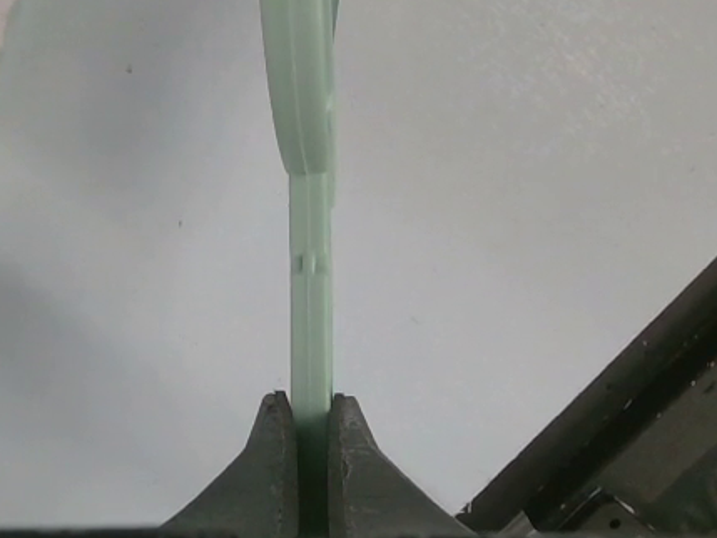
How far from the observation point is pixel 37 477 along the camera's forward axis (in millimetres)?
326

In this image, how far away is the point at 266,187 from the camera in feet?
1.011

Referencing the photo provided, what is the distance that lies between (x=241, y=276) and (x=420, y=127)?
11.0 cm

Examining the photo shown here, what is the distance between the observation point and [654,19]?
12.25 inches

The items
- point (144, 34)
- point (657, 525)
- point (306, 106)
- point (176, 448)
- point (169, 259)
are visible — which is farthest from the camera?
point (657, 525)

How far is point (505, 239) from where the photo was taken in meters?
0.326

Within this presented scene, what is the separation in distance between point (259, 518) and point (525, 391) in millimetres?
286

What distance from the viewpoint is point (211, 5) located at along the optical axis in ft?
0.950

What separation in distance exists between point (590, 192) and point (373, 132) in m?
0.110

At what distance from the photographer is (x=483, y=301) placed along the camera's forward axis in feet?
1.087

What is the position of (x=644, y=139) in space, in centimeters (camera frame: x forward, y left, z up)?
(32.3, -13.6, 6.1)

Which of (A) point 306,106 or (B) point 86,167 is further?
(B) point 86,167

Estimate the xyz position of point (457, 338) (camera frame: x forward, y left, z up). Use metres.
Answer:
(0.334, -0.050, -0.036)

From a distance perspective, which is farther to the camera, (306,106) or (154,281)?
(154,281)

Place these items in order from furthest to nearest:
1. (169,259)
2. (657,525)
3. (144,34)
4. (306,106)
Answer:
(657,525) → (169,259) → (144,34) → (306,106)

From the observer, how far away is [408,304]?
327 millimetres

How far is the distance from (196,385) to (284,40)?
240 millimetres

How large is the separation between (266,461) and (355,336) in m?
0.229

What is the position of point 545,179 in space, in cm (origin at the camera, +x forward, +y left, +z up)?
(32.2, -8.9, 4.2)

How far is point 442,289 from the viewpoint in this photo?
328 mm

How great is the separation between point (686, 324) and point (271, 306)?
0.718 ft

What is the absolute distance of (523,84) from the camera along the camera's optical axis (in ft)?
1.020

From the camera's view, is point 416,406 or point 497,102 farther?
point 416,406
